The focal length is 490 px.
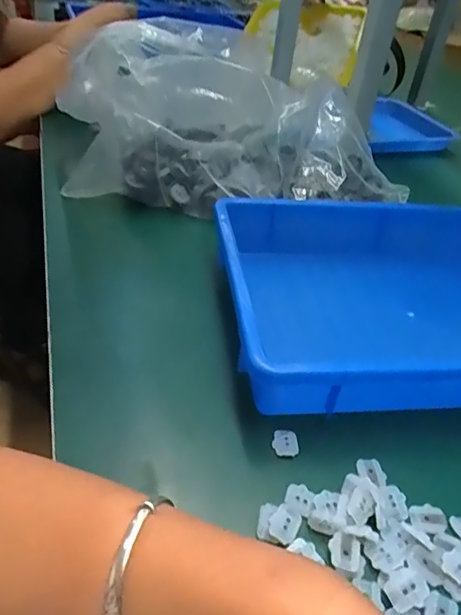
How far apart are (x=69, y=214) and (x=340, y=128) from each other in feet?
1.21

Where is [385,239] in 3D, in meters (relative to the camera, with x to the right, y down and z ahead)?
(0.180, -0.079, 0.576)

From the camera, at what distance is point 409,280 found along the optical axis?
1.989ft

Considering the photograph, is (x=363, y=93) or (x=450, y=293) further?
(x=363, y=93)

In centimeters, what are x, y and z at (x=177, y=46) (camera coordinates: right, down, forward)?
(-7.2, -35.1, 66.3)

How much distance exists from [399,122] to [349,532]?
949 millimetres

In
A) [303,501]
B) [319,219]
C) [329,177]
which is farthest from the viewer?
[329,177]

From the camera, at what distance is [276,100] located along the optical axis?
0.58 meters

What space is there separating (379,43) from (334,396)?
0.56 meters

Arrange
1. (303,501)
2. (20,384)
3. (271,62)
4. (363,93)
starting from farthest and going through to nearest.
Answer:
(20,384) → (271,62) → (363,93) → (303,501)

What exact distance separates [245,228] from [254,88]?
1.163ft

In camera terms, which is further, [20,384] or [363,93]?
[20,384]

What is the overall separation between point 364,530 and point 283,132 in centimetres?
44.6

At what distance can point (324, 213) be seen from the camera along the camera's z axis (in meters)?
0.54

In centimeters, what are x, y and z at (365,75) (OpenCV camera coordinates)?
(18.9, -32.5, 69.0)

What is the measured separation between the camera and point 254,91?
765 mm

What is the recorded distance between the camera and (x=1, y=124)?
795 mm

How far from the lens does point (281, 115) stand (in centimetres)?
57.8

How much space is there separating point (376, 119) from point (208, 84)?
44.9 centimetres

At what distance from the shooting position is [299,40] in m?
1.21

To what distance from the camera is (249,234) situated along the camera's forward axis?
518 millimetres

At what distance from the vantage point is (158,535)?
205 millimetres

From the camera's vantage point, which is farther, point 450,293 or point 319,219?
point 450,293
